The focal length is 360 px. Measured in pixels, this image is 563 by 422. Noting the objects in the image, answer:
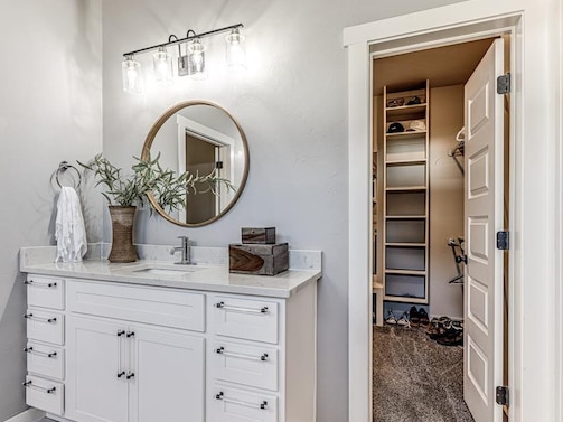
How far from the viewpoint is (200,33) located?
217cm

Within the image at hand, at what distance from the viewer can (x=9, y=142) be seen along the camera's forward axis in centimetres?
185

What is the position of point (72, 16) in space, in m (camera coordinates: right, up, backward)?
(-1.31, 1.21, -2.25)

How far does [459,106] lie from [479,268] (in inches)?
105

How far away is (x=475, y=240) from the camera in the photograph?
2.05 meters

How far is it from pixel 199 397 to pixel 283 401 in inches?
14.4

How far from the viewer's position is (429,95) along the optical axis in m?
4.09

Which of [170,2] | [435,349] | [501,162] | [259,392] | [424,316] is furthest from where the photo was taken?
[424,316]

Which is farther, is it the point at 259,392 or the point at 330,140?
the point at 330,140

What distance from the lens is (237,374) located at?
1.40m

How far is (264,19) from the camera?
2.02 metres

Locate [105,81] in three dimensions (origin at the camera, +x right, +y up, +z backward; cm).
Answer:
(-120, 88, -244)

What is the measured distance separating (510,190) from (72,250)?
231 cm

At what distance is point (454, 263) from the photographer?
3967 millimetres

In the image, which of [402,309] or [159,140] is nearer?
[159,140]

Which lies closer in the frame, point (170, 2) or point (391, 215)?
point (170, 2)

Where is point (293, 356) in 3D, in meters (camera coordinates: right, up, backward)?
(0.05, -0.60, -1.46)

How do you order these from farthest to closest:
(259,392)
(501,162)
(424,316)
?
(424,316)
(501,162)
(259,392)

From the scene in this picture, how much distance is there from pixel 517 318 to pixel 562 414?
1.21 feet

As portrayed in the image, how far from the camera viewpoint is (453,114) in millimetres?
4077

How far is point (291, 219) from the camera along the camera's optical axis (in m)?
1.93

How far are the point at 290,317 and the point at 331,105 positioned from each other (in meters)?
1.07

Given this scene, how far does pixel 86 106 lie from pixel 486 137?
7.67ft
